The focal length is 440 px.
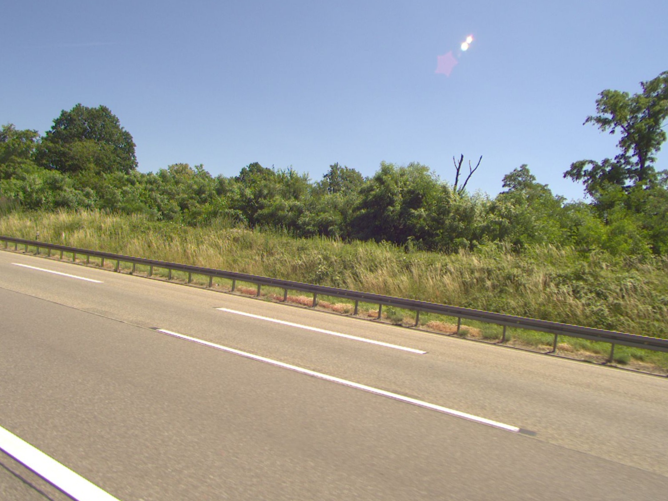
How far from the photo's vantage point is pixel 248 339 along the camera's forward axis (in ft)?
27.1

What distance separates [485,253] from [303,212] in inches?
558

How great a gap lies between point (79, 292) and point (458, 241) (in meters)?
15.9

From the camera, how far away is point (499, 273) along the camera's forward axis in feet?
53.6

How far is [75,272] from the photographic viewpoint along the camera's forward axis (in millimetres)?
18698

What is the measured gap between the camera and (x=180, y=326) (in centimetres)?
859

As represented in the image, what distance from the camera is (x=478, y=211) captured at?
2296cm

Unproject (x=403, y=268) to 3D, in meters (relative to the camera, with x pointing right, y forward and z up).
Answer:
(2.88, 18.27, -0.73)

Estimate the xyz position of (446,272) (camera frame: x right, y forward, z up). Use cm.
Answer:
(439, 1725, -84)

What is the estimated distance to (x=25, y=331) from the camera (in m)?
6.47

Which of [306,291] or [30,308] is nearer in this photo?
[30,308]

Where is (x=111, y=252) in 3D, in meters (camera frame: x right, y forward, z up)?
(-13.31, 26.10, -0.10)

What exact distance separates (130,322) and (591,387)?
8.76 meters

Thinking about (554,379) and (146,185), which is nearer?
(554,379)

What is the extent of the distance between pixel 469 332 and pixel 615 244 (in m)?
13.9

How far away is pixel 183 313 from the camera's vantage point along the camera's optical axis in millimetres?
10545

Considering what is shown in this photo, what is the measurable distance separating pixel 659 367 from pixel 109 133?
3016 inches

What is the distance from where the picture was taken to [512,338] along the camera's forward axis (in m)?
12.9

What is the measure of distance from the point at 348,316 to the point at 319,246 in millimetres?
6555

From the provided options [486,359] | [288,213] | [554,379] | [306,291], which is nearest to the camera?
[554,379]

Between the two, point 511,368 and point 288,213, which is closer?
point 511,368

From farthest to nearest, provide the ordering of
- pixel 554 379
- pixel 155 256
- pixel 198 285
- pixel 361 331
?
pixel 155 256 → pixel 198 285 → pixel 361 331 → pixel 554 379

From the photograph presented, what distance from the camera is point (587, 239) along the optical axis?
2152 cm
